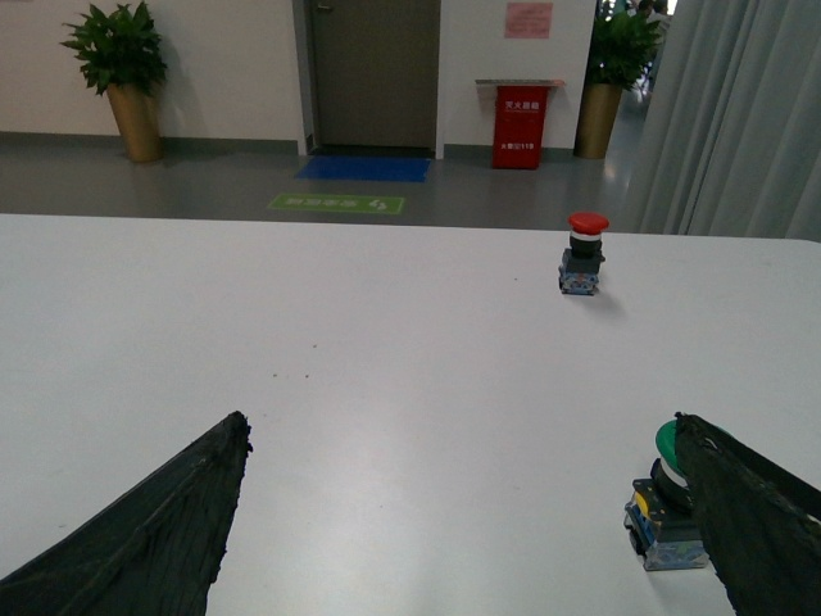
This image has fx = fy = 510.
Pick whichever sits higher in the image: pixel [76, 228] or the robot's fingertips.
pixel [76, 228]
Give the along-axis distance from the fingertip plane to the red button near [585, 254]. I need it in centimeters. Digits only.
37.0
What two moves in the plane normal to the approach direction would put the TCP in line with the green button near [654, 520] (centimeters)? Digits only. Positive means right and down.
+10.3, +12.8
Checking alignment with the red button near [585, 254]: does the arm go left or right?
right
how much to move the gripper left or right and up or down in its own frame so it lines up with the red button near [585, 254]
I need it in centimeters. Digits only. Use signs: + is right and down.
+15.5, +12.3
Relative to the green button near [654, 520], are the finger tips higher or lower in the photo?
higher
